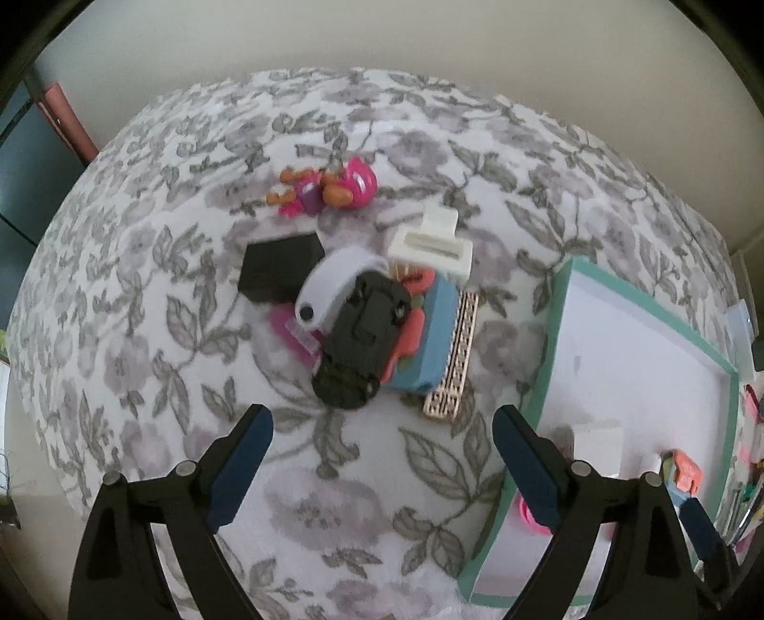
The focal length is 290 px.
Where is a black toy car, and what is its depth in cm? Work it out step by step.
Pixel: (359, 345)
Edges: (334, 406), (387, 277)
Span in pixels = √((387 - 334)² + (406 - 277)²) = 139 px
Real span ≈ 7.4 cm
Depth = focal length × real span / span in pixels = 290 × 7.4 / 139 = 15.4 cm
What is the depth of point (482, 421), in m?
0.167
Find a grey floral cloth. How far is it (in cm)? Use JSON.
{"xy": [139, 354], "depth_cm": 18.5}
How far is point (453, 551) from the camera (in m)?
0.140
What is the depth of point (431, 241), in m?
0.181
